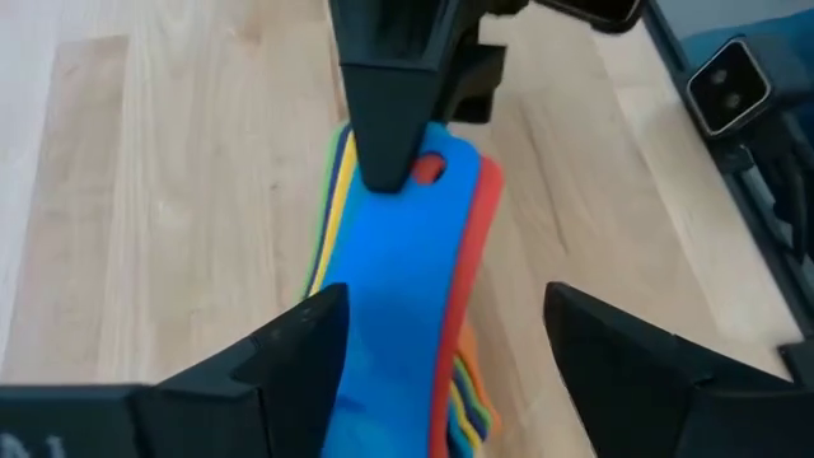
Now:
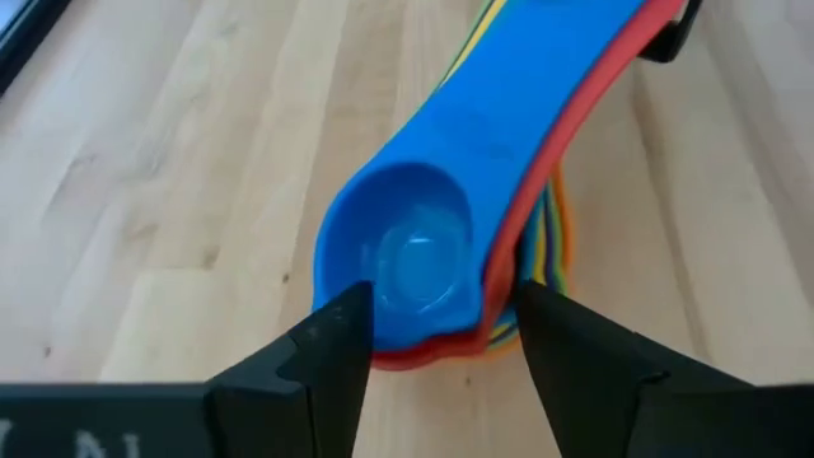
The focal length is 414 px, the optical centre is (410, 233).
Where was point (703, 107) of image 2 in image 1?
hidden
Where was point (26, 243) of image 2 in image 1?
out of view
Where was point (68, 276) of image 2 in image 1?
out of view
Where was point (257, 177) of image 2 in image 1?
out of view
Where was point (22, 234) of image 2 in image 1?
out of view
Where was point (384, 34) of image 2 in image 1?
[100, 111]
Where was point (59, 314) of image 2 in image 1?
out of view
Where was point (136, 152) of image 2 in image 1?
out of view
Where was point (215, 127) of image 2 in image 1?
out of view
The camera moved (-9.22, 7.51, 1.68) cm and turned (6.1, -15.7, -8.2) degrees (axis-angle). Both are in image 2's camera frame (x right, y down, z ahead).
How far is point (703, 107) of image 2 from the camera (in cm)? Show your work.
In image 1: hidden, so can't triangulate
Depth ≈ 22.3 cm
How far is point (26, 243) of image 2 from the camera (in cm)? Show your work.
In image 1: out of view, so can't triangulate
Depth ≈ 26.2 cm
